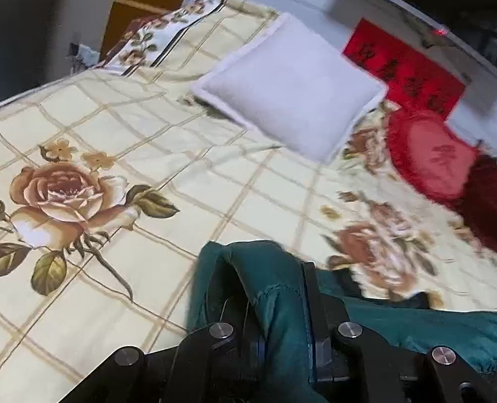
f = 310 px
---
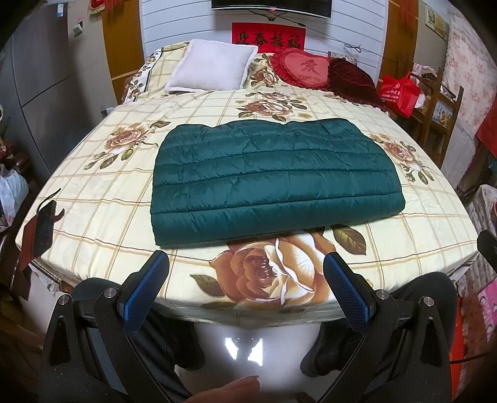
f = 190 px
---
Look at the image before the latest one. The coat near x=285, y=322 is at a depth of 9.3 centimetres.
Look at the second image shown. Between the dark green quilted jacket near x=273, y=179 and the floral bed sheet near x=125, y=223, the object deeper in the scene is the floral bed sheet.
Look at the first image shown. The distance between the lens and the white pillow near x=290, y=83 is 71.4 centimetres.
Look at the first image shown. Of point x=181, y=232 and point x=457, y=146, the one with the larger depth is point x=457, y=146.
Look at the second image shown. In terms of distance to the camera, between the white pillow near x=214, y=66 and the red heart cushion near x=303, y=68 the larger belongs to the red heart cushion.
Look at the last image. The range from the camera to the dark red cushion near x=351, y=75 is 96.8 centimetres.
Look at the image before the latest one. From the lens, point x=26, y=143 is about 38.0 centimetres away.
